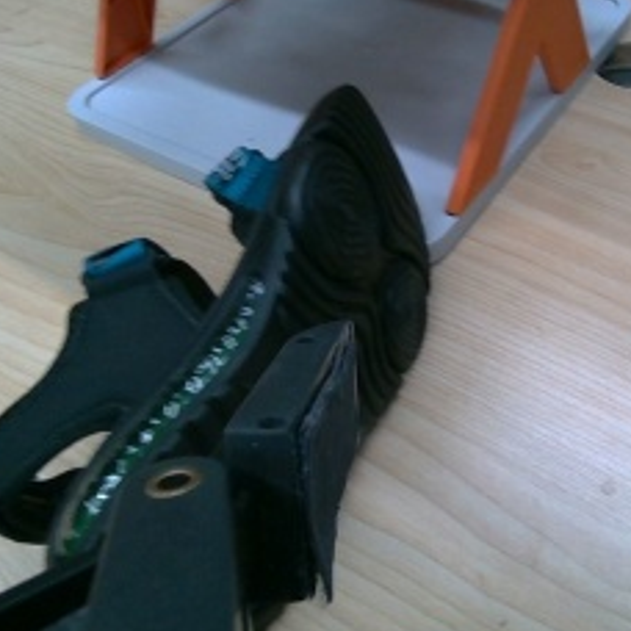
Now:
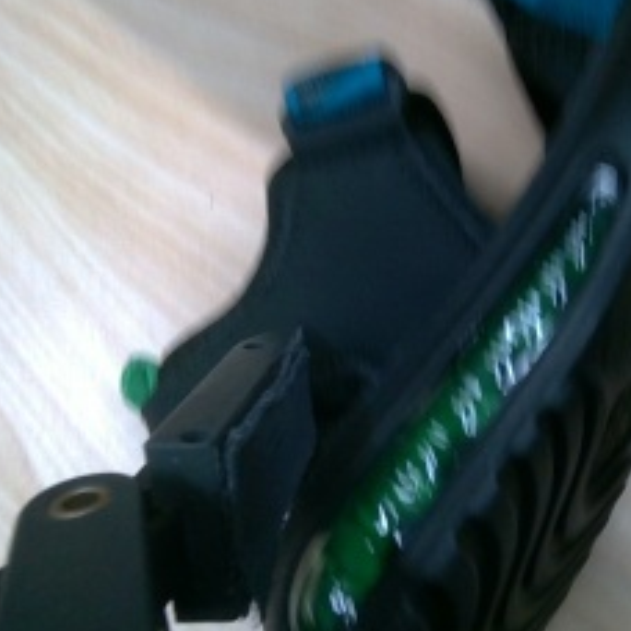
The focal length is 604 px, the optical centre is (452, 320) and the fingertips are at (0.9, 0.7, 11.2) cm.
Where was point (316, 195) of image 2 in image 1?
[98, 313]
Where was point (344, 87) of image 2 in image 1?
[119, 253]
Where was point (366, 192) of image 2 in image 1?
[134, 307]
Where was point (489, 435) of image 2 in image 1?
[180, 415]
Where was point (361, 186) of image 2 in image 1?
[130, 304]
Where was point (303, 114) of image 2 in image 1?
[93, 269]
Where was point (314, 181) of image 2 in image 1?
[98, 306]
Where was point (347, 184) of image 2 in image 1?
[122, 304]
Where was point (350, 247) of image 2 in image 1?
[123, 339]
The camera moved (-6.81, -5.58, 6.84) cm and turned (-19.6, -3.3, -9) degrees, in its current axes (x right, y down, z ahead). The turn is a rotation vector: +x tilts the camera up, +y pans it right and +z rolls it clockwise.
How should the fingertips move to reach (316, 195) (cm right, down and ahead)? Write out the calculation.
Same point in image 1: (98, 313)
Lens distortion: small
Corrected for the turn = (98, 313) rotated by (19.6, 3.3, 9) degrees = (140, 44)
Parallax in x = 140 - 316 = -176 px
Pixels from centre = 140 - 452 = -312 px
Depth = (focal length * move right - pixels from centre * move ahead) / parallax = (604 * (-6.81) - (-312) * 6.84) / (-176) = (-4113.24 - (-2134.08)) / (-176) = -1979.16 / (-176) = 11.2 cm
Right of the camera = (x - centre x) * depth / focal length = (316 - 452) * 11.2 / 604 = -2.5 cm
Down from the camera = (y - centre y) * depth / focal length = (195 - 320) * 11.2 / 604 = -2.3 cm
Offset = (right, down, depth) - fingertips = (-2.5, -2.3, 11.2) - (0.9, 0.7, 11.2) = (-3.4, -3.0, 0.0) cm
Between the fingers? no
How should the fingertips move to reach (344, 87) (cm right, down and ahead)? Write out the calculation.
Same point in image 1: (119, 253)
Lens distortion: small
Corrected for the turn = (119, 253) rotated by (19.6, 3.3, 9) degrees = (160, -23)
Parallax in x = 160 - 344 = -184 px
Pixels from centre = 160 - 452 = -292 px
Depth = (focal length * move right - pixels from centre * move ahead) / parallax = (604 * (-6.81) - (-292) * 6.84) / (-184) = (-4113.24 - (-1997.28)) / (-184) = -2115.96 / (-184) = 11.5 cm
Right of the camera = (x - centre x) * depth / focal length = (344 - 452) * 11.5 / 604 = -2.1 cm
Down from the camera = (y - centre y) * depth / focal length = (87 - 320) * 11.5 / 604 = -4.4 cm
Offset = (right, down, depth) - fingertips = (-2.1, -4.4, 11.5) - (0.9, 0.7, 11.2) = (-3.0, -5.1, 0.3) cm
Between the fingers? no
